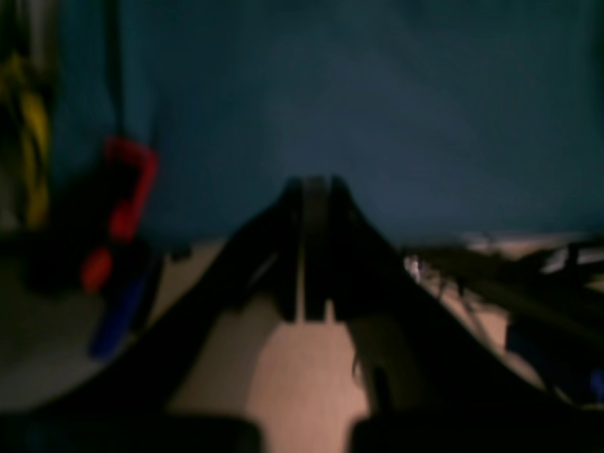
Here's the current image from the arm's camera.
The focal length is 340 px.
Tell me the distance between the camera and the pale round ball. There isn't a pale round ball in this view.
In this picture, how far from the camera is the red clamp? 8.2 inches or so.
